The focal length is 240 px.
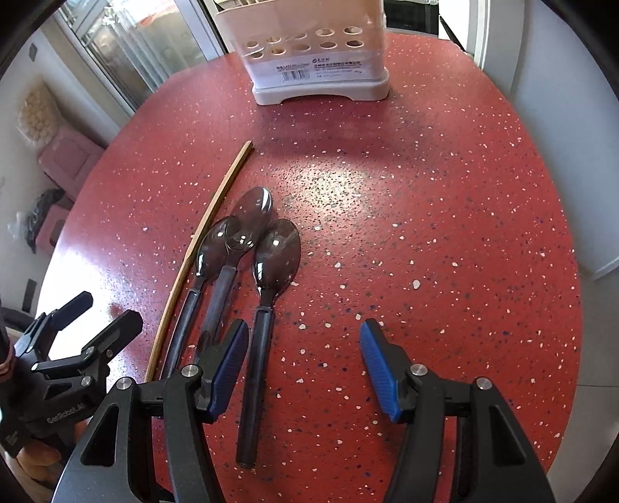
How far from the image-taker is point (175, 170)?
222 millimetres

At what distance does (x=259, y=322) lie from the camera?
0.136 metres

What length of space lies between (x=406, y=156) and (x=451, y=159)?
0.040 meters

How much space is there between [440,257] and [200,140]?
26.7 cm

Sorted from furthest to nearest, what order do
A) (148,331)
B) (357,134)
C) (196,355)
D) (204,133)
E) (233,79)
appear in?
(233,79) → (204,133) → (357,134) → (148,331) → (196,355)

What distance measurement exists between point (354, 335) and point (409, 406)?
64 mm

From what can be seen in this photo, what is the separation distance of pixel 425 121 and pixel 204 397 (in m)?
0.255

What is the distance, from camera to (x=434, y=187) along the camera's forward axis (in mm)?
146

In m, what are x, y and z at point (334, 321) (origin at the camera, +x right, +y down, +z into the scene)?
(0.018, 0.032, 0.131)

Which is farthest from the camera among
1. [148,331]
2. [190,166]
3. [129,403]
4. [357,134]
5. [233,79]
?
[233,79]

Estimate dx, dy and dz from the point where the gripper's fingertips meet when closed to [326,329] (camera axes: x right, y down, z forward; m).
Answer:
(0.012, 0.000, 0.001)

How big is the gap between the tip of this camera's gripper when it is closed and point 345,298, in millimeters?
29

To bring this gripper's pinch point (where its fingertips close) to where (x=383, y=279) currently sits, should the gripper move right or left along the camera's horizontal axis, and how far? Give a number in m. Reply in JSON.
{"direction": "right", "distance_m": 0.046}

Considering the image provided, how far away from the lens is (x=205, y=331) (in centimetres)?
13.8

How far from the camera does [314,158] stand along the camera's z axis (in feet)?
0.586

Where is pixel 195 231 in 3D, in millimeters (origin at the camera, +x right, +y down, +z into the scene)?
(-87, -26, 179)

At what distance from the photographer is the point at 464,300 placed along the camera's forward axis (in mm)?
116

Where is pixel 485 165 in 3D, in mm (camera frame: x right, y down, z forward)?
(153, -83, 142)

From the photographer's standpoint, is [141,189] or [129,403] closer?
[129,403]

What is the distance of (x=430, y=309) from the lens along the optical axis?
12.0 cm

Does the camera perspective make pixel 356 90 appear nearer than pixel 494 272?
No

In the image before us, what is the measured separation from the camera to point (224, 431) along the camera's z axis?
0.118 metres

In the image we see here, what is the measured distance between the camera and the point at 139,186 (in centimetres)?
23.5

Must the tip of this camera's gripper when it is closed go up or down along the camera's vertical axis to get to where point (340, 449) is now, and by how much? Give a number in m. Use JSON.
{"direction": "down", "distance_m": 0.067}

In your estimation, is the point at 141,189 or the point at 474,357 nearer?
the point at 474,357

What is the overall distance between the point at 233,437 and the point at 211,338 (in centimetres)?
6.7

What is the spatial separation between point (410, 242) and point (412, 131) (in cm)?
11.2
